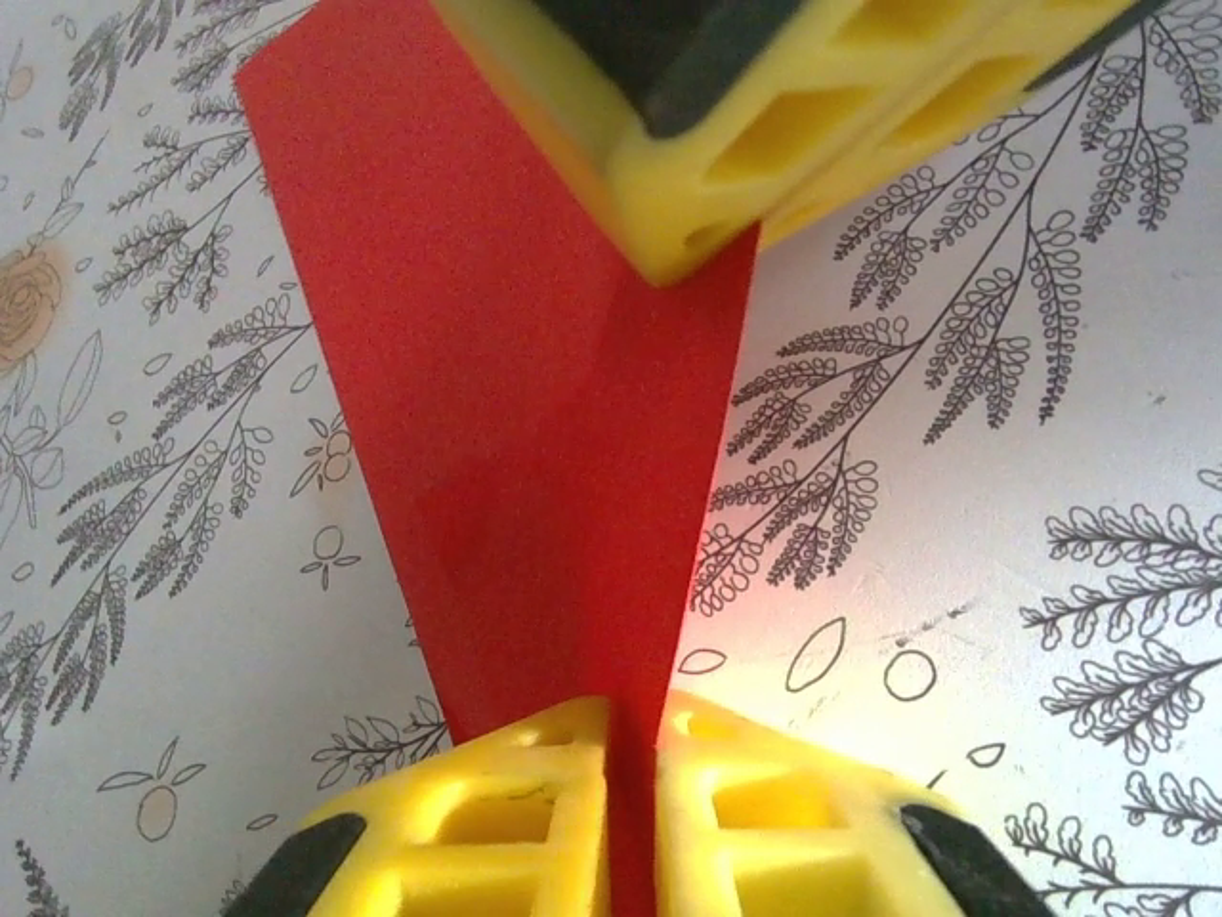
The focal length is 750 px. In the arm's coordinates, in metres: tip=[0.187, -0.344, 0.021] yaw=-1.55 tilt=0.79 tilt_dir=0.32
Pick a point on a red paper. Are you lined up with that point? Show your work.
Red paper: at (531, 396)
Where the gripper would land, going straight down: (646, 728)
Offset right in the image: about -0.014 m
Offset up in the image: about 0.047 m
Image right, in the arm's axes = (cos(yaw), sin(yaw)) = (cos(-1.55), sin(-1.55)) = (0.021, -1.000)
Image up, in the arm's axes = (-sin(yaw), cos(yaw)) = (1.000, 0.021)
Move = offset right * image right + offset up * image up = -0.014 * (0.021, -1.000) + 0.047 * (1.000, 0.021) = (0.047, 0.015) m
Goal = tip + move = (0.187, -0.344) + (0.047, 0.015) = (0.234, -0.329) m
Distance to move = sqrt(0.047^2 + 0.015^2) = 0.049 m
Lined up (within 0.02 m)? 0.049 >= 0.02, so no
